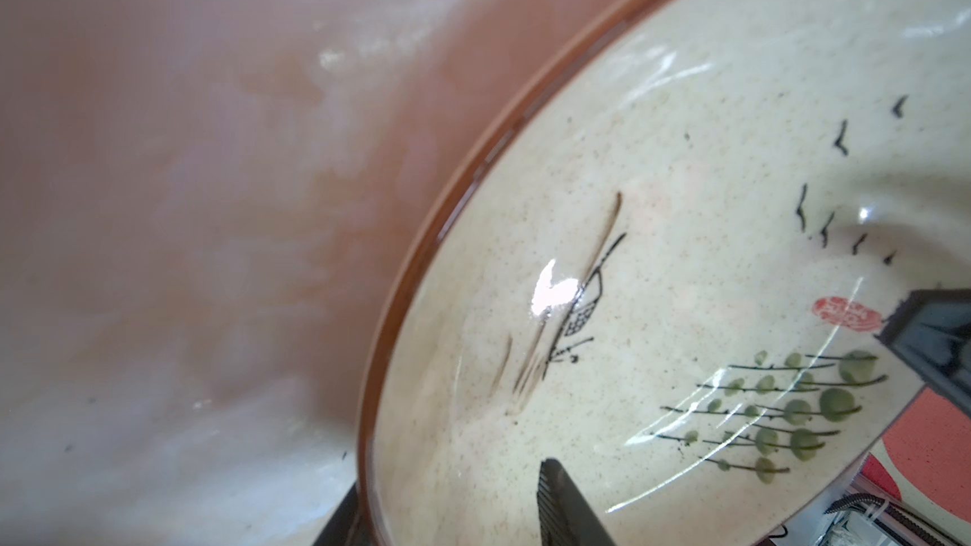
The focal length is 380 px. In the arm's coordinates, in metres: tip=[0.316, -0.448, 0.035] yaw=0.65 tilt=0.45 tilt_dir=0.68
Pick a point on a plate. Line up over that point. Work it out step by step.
Plate: at (749, 167)
Spot straight below the gripper: (449, 454)
Offset right in the picture ≈ 0.080 m
Offset up in the picture ≈ 0.065 m
Picture right, in the arm's axes = (cos(yaw), sin(yaw)) = (cos(0.65), sin(0.65)) = (0.796, 0.605)
Picture up, in the arm's axes = (-sin(yaw), cos(yaw)) = (-0.605, 0.796)
Move = offset right × picture right + offset up × picture up = 0.080 × (0.796, 0.605) + 0.065 × (-0.605, 0.796) = (0.024, 0.100) m
Target = tip + move = (0.316, -0.448) + (0.024, 0.100) = (0.340, -0.348) m
Length of the move = √(0.024² + 0.100²) = 0.103 m
Lined up before the move (within 0.02 m)? 0.103 ≥ 0.02, so no
